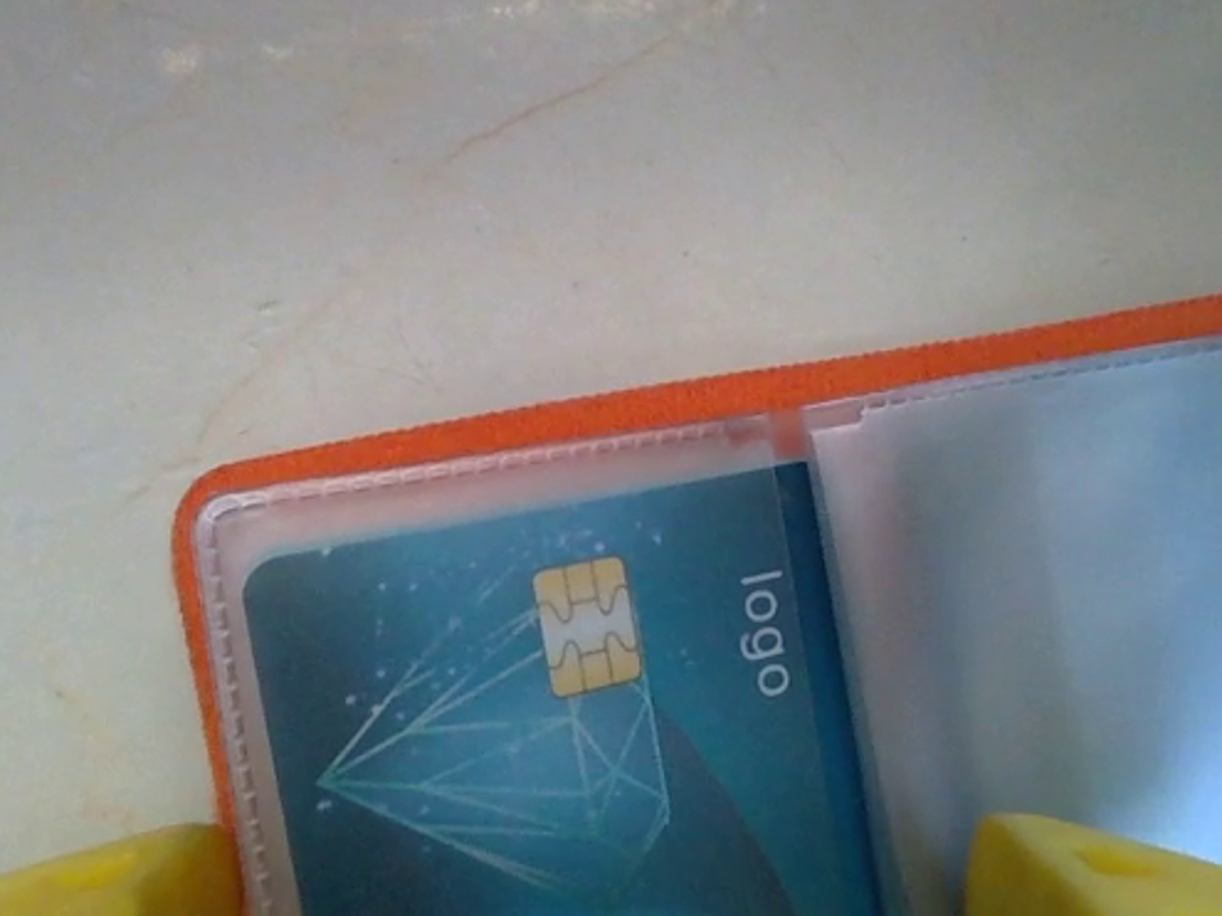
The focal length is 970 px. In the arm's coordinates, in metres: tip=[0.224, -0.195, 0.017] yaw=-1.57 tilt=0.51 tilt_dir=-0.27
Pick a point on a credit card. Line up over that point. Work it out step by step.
Credit card: pixel (509, 756)
Spot straight below the gripper: (600, 868)
Gap right in the image: about -0.009 m
Gap up in the image: about 0.013 m
Image right, in the arm's axes = (cos(yaw), sin(yaw)) = (cos(-1.57), sin(-1.57)) = (0.001, -1.000)
Image up, in the arm's axes = (-sin(yaw), cos(yaw)) = (1.000, 0.001)
Move = gap right * image right + gap up * image up = -0.009 * (0.001, -1.000) + 0.013 * (1.000, 0.001) = (0.013, 0.009) m
Goal = tip + move = (0.224, -0.195) + (0.013, 0.009) = (0.237, -0.186) m
Length of the move = sqrt(0.013^2 + 0.009^2) = 0.016 m
Lined up already (within 0.02 m)? 0.016 < 0.02, so yes
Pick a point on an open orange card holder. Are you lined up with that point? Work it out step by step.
Open orange card holder: pixel (534, 425)
Spot straight below the gripper: (600, 868)
Gap right in the image: about -0.006 m
Gap up in the image: about 0.042 m
Image right, in the arm's axes = (cos(yaw), sin(yaw)) = (cos(-1.57), sin(-1.57)) = (0.001, -1.000)
Image up, in the arm's axes = (-sin(yaw), cos(yaw)) = (1.000, 0.001)
Move = gap right * image right + gap up * image up = -0.006 * (0.001, -1.000) + 0.042 * (1.000, 0.001) = (0.042, 0.006) m
Goal = tip + move = (0.224, -0.195) + (0.042, 0.006) = (0.266, -0.189) m
Length of the move = sqrt(0.042^2 + 0.006^2) = 0.042 m
Lined up (within 0.02 m)? 0.042 >= 0.02, so no
